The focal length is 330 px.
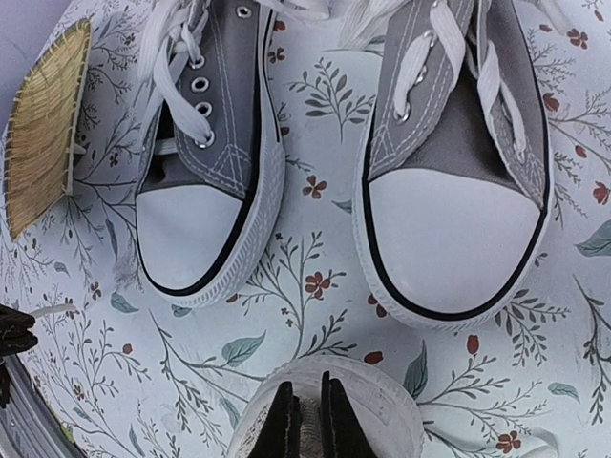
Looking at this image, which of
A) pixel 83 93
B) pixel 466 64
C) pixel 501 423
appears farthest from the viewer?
pixel 83 93

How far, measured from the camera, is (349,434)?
0.063 m

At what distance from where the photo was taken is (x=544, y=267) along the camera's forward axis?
12.8 centimetres

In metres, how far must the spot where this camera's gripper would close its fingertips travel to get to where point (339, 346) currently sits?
0.063

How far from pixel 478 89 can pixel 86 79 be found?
1.130 feet

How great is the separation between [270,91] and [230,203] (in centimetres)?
8.3

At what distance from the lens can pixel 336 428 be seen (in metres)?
0.066

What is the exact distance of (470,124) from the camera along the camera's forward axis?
0.335 ft

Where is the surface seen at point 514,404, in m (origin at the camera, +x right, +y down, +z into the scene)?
(0.104, 0.089, 0.123)

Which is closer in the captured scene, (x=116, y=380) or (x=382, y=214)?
(x=382, y=214)

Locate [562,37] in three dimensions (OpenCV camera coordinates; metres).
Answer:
(0.156, -0.115, 0.131)

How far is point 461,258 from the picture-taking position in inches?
4.05

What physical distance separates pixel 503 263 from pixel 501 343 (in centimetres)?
5.7

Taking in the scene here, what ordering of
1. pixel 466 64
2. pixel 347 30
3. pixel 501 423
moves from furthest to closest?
pixel 347 30
pixel 501 423
pixel 466 64

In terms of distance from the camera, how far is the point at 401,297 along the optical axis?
11.0 centimetres

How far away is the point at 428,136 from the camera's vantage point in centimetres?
10.7

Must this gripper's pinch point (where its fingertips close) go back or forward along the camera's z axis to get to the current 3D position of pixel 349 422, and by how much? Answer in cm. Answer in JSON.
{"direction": "back", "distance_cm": 2.5}

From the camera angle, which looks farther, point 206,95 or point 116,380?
point 116,380

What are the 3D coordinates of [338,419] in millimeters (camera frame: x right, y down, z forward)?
(8, 47, 69)

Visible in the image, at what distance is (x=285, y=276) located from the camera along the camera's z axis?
0.549 ft

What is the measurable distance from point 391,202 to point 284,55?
129 millimetres

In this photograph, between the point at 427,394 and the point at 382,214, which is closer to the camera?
the point at 382,214

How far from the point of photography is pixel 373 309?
152mm

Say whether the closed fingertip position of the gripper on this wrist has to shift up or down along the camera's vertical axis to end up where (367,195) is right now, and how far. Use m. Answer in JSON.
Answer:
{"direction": "up", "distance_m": 0.064}

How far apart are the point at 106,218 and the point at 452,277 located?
0.766ft

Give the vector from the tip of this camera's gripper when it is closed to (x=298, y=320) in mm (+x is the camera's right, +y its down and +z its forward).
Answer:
(-6, -4, 69)

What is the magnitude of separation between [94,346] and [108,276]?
0.062 m
